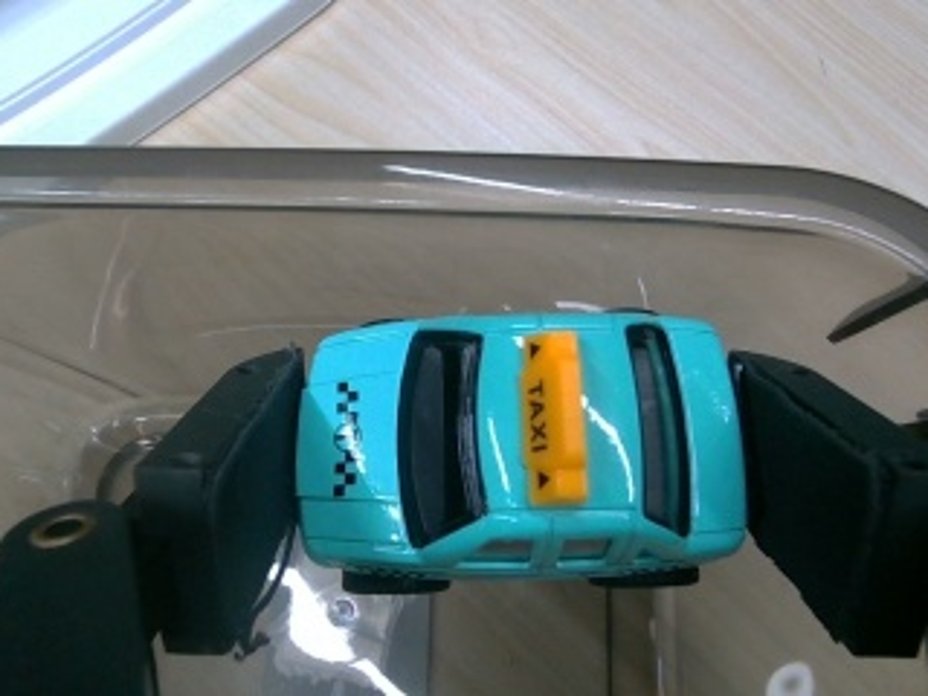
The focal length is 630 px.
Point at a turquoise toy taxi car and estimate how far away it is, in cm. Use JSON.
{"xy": [523, 445], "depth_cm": 7.8}
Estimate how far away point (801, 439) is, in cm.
7.4
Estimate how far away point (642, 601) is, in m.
0.20
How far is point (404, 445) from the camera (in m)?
0.08
